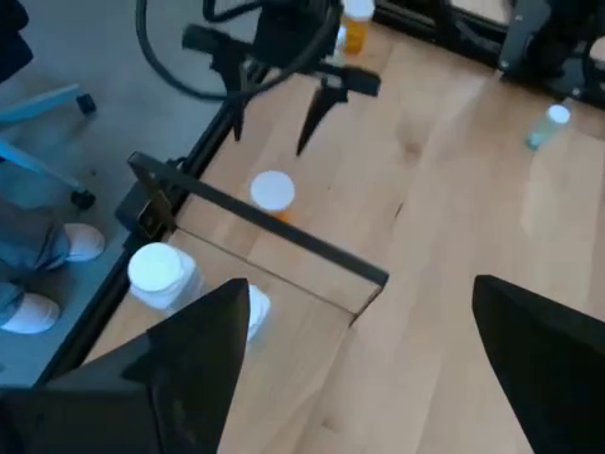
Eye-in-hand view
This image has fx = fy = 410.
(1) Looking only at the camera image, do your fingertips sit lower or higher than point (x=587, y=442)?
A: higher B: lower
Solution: A
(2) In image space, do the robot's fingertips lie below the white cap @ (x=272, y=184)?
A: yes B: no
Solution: A
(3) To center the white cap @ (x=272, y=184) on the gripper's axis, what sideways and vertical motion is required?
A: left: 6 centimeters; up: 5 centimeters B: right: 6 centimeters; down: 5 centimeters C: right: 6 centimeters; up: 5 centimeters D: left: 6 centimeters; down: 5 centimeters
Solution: D
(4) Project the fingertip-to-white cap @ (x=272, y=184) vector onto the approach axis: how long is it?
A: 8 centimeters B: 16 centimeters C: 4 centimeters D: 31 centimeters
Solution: D
